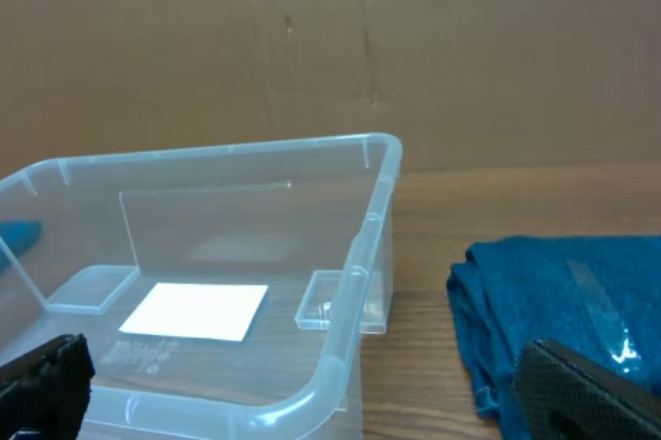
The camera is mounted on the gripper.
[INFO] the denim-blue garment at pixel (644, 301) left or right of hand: Right
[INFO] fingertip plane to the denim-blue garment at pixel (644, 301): 133 mm
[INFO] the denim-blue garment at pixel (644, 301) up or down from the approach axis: Down
